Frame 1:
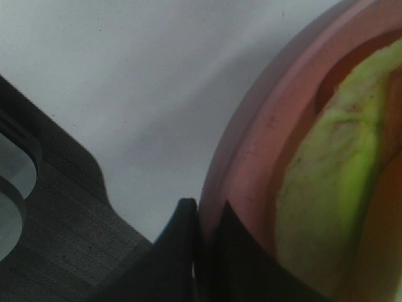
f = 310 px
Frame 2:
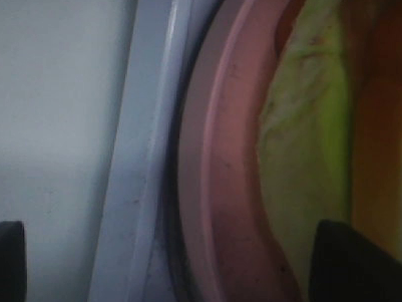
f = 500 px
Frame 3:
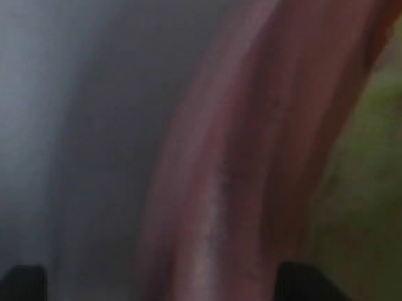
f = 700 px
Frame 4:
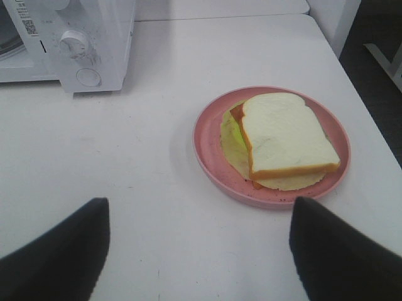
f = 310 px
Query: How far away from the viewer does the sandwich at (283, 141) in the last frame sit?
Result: 40.1 centimetres
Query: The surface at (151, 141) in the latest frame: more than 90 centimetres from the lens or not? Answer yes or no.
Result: no
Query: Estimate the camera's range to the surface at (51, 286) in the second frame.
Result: 22.2 centimetres
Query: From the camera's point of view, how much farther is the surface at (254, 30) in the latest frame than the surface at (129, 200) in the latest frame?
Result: 25.4 centimetres
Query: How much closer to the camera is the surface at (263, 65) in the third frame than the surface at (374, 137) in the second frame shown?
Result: 6.3 centimetres
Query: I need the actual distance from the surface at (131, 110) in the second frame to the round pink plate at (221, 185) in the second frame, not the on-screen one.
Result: 4.6 centimetres
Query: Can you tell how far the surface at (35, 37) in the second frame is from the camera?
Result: 20.1 centimetres
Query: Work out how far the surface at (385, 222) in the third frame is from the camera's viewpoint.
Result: 13.7 centimetres
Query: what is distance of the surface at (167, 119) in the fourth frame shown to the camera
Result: 49.8 centimetres
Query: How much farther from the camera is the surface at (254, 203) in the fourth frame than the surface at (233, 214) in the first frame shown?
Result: 27.9 centimetres
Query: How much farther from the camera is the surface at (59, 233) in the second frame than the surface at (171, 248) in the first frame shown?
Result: 13.9 centimetres
